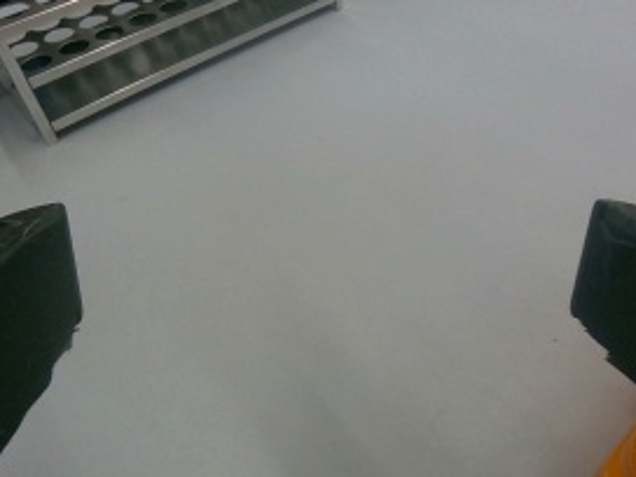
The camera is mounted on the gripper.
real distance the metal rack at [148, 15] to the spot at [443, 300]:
253 millimetres
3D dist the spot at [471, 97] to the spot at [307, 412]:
213 millimetres
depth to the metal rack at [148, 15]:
314 millimetres
